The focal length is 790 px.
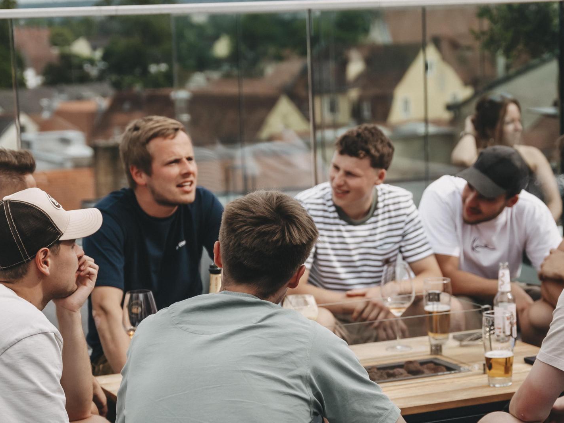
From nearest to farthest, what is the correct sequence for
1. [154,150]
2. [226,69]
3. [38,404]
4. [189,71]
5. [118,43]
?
1. [38,404]
2. [154,150]
3. [226,69]
4. [189,71]
5. [118,43]

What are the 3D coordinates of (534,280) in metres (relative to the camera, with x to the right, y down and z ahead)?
(1.29, 0.35, 3.96)

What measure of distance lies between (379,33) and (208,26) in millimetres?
1508

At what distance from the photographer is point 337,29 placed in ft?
18.4

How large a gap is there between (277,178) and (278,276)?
259 inches

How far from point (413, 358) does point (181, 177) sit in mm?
1261

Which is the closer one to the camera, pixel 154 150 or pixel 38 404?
pixel 38 404

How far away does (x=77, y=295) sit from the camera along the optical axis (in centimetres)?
219

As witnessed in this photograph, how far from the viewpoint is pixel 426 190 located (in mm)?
3761

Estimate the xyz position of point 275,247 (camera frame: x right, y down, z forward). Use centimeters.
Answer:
(-1, 7, 161)

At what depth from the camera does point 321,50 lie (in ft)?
16.7

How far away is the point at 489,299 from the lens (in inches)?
139

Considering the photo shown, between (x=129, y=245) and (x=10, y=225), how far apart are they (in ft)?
4.32

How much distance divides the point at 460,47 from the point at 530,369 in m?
4.18

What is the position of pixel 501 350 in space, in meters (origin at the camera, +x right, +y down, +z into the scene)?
(0.63, 0.39, 2.21)

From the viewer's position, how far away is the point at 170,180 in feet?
10.4

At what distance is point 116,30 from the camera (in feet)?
33.7

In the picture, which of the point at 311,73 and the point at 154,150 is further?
the point at 311,73

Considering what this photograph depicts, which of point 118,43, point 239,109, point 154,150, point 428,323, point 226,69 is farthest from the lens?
point 118,43

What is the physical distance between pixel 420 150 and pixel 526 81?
876 millimetres

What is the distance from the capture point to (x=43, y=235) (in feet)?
6.14

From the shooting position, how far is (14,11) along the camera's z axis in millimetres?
4287

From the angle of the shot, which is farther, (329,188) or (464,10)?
(464,10)
